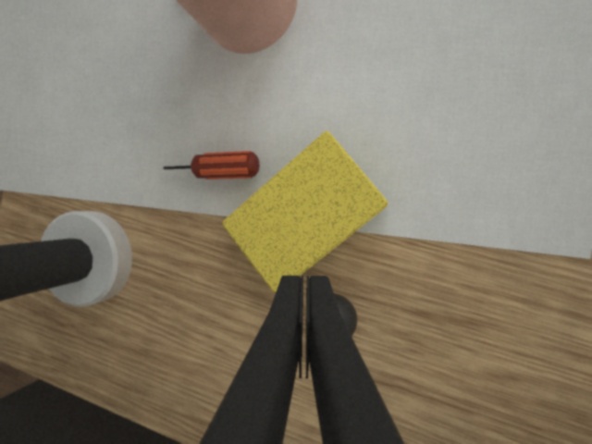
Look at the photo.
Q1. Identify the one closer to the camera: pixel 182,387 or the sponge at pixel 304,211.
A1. The sponge at pixel 304,211.

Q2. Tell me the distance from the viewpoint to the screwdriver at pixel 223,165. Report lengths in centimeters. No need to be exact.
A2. 29 centimetres.

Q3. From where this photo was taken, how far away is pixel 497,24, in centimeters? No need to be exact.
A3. 26 centimetres.

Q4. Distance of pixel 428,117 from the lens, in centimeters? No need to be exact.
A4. 27 centimetres.

